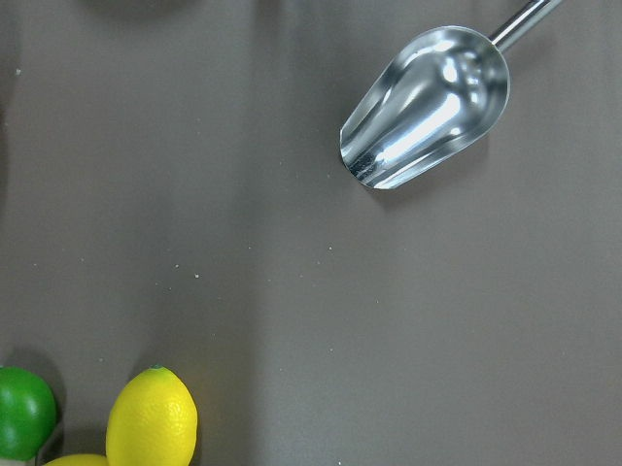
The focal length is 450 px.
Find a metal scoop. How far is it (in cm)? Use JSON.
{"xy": [428, 107], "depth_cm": 38.0}
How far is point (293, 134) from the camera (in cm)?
40.0
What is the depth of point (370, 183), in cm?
38.7
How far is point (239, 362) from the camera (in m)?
0.382
